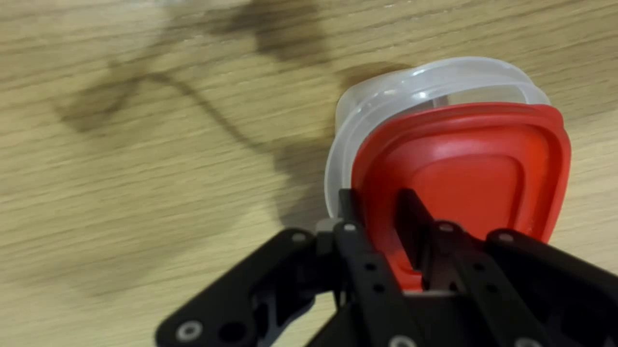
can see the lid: YES
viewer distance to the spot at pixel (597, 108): 0.263 meters
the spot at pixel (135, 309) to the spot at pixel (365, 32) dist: 0.296 meters
